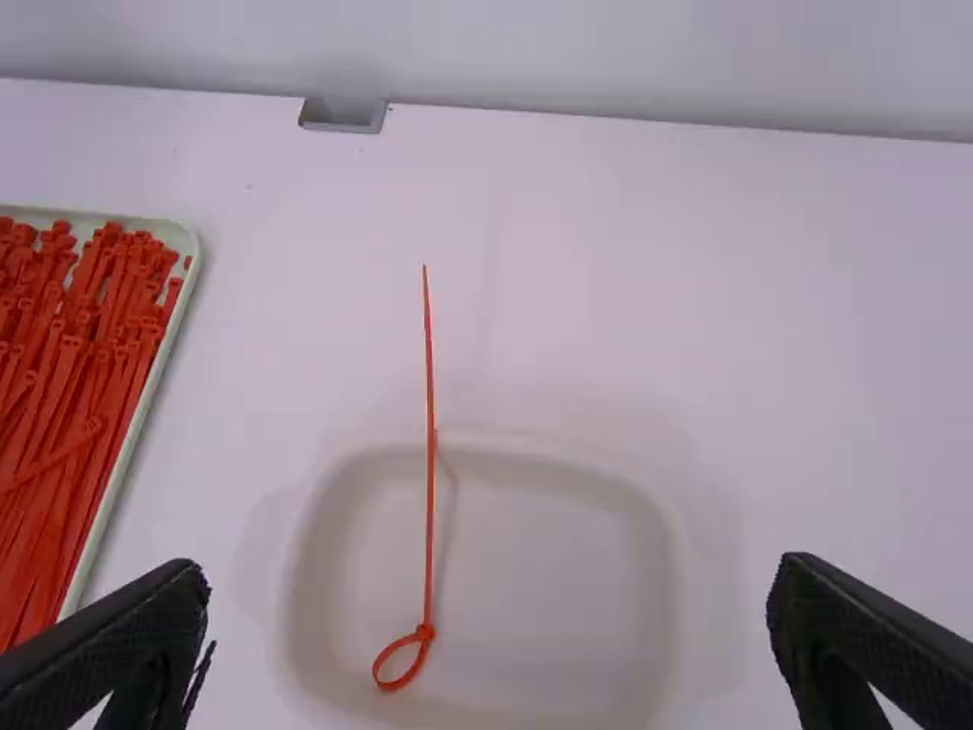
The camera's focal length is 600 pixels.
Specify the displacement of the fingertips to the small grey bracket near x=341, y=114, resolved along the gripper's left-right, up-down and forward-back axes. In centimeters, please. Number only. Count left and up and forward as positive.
(11.4, 5.2, 41.9)
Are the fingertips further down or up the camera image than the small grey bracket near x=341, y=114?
down
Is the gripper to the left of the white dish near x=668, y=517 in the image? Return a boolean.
true
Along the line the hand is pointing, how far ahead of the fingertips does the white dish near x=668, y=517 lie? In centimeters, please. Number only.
15.6
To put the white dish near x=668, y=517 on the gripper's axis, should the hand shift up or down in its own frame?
down
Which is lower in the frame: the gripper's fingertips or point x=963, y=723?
point x=963, y=723
